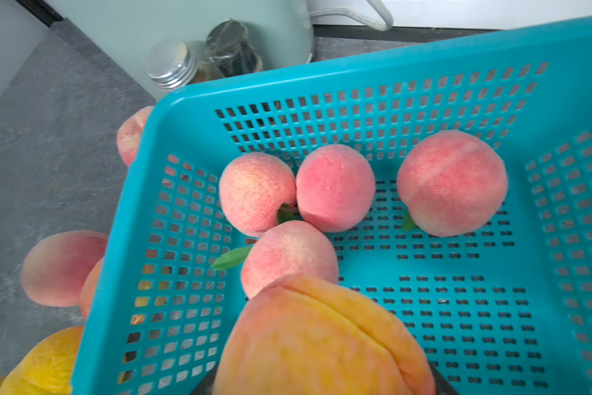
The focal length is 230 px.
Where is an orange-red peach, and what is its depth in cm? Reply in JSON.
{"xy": [257, 179], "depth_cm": 19.2}
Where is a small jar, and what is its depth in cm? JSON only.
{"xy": [175, 68], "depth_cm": 18.9}
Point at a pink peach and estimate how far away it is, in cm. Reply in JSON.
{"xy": [294, 248], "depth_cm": 16.0}
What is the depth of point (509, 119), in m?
0.192
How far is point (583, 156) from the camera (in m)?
0.165
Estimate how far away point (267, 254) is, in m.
0.159
